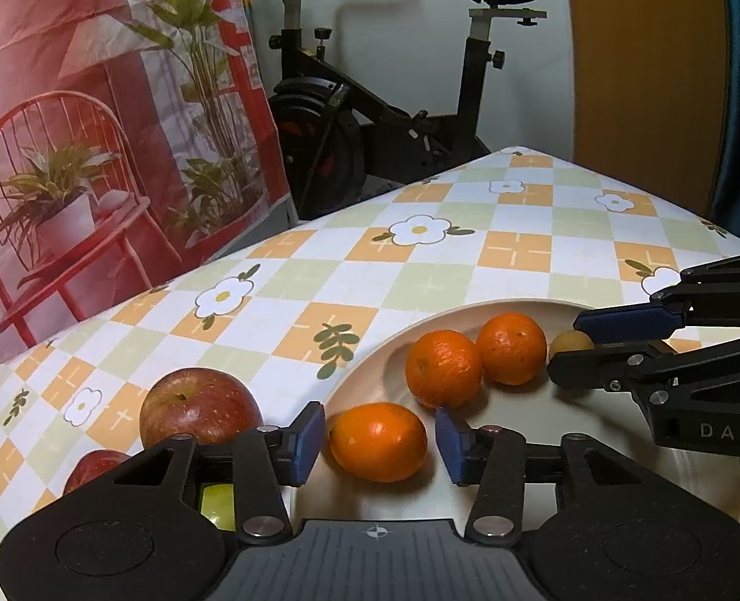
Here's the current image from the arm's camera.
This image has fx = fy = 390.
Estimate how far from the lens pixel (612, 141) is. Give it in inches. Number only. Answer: 23.2
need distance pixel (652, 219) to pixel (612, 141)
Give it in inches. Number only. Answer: 16.5
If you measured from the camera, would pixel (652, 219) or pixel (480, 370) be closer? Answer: pixel (480, 370)
